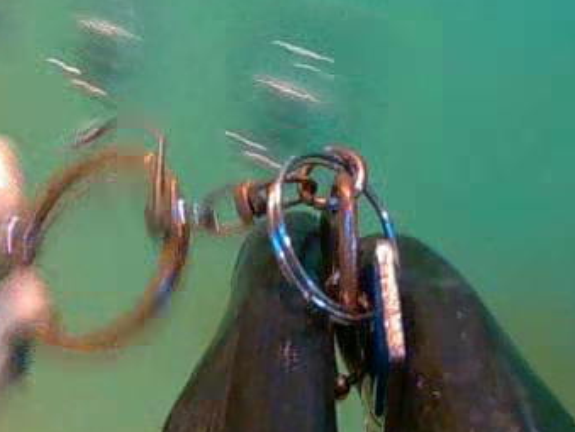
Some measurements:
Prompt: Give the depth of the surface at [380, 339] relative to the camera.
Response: 74 millimeters

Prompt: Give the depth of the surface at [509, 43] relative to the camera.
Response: 146 millimeters

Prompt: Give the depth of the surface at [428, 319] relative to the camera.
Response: 74 millimeters

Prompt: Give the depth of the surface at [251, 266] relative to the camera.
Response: 84 millimeters

